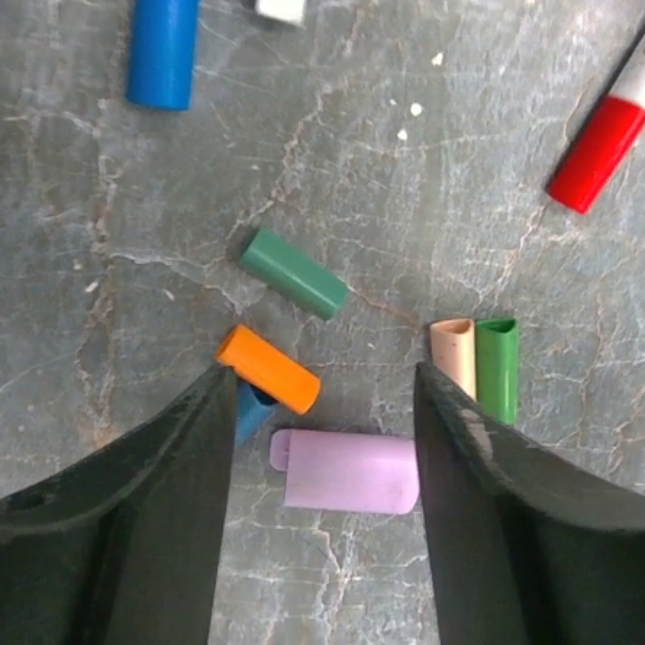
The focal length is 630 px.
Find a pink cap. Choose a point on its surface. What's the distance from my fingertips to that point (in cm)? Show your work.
Where the fingertips would meet: at (323, 377), depth ≈ 14.9 cm
Pink cap: at (350, 471), depth ≈ 18.0 cm
Ahead = object depth - fingertip depth = 18.0 - 14.9 = 3.1 cm
Right of the fingertips ≈ 0.7 cm
Down from the fingertips ≈ 3.1 cm
Straight-line distance = √(ahead² + right² + down²) = √(3.1² + 0.7² + 3.1²) = 4.4 cm
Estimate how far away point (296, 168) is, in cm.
17.0
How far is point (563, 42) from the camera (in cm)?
16.2
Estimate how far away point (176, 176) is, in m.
0.169
